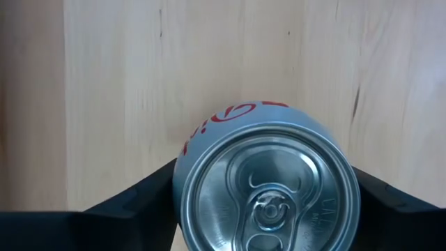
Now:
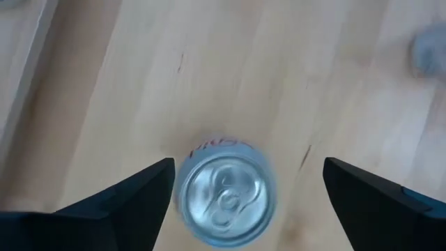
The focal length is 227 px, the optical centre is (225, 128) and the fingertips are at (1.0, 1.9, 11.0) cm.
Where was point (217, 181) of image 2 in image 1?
[240, 183]
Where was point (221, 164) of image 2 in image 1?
[239, 149]
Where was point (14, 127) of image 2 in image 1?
out of view
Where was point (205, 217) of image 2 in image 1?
[236, 250]
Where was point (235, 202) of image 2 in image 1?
[282, 211]
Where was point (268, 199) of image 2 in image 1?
[340, 190]
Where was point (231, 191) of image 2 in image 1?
[270, 194]
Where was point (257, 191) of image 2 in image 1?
[318, 179]
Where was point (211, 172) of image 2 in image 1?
[225, 169]
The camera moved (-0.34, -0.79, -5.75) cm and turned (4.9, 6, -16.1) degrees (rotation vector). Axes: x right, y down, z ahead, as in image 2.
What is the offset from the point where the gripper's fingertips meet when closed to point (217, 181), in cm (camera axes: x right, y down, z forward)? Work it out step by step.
In image 1: (240, 183)
Lens distortion: small
Without the rotation = (240, 183) rotated by (-4.9, -6, 16.1) degrees = (198, 203)
Shift in y = 203 − 181 = 22 px
Pixels from centre = 203 − 128 = 75 px
Depth = (focal length × move down − pixels from centre × move ahead) / shift = (227 × (-0.79) − 75 × (-5.75)) / 22 = (-179.33 − (-431.25)) / 22 = 251.92 / 22 = 11.5 cm
Right of the camera = (x − centre x) × depth / focal length = (217 − 225) × 11.5 / 227 = -0.4 cm
Down from the camera = (y − centre y) × depth / focal length = (181 − 128) × 11.5 / 227 = 2.7 cm
From the fingertips = (right, down, depth) − fingertips = (-0.4, 2.7, 11.5) − (1.0, 1.9, 11.0) = (-1.4, 0.8, 0.5) cm
Between the fingers? yes
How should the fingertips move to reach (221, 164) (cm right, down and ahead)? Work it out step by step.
In image 1: (239, 149)
Lens distortion: small
Without the rotation = (239, 149) rotated by (-4.9, -6, 16.1) degrees = (206, 168)
Shift in x = 206 − 221 = -15 px
Pixels from centre = 206 − 225 = -19 px
Depth = (focal length × move right − pixels from centre × move ahead) / shift = (227 × (-0.34) − (-19) × (-5.75)) / (-15) = (-77.18 − 109.25) / (-15) = -186.43 / (-15) = 12.4 cm
Right of the camera = (x − centre x) × depth / focal length = (221 − 225) × 12.4 / 227 = -0.2 cm
Down from the camera = (y − centre y) × depth / focal length = (164 − 128) × 12.4 / 227 = 2.0 cm
From the fingertips = (right, down, depth) − fingertips = (-0.2, 2.0, 12.4) − (1.0, 1.9, 11.0) = (-1.2, 0.1, 1.4) cm
Between the fingers? maybe
